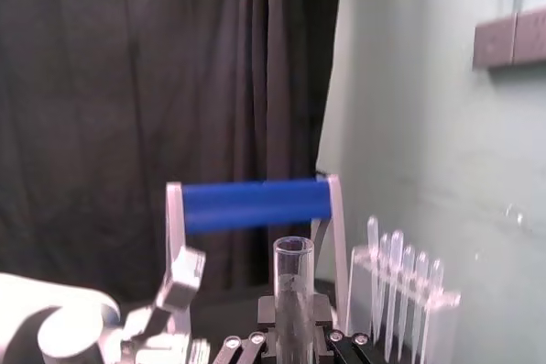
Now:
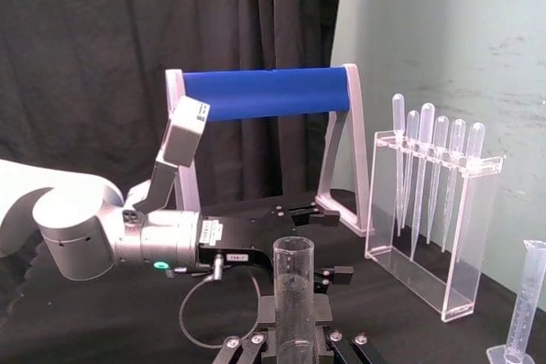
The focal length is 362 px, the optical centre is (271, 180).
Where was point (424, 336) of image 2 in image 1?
out of view
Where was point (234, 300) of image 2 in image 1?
out of view
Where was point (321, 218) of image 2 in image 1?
hidden
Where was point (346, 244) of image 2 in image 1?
hidden
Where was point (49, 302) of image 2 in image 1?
out of view
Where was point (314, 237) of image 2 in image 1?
hidden
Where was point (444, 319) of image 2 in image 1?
out of view
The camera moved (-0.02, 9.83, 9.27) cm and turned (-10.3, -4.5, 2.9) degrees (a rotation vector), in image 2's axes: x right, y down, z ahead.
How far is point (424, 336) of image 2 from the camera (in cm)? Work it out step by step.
Same point in image 1: out of view, so can't triangulate
Estimated depth ≈ 38.4 cm
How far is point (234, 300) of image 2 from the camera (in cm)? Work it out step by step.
Same point in image 1: out of view, so can't triangulate
Estimated depth ≈ 45.2 cm
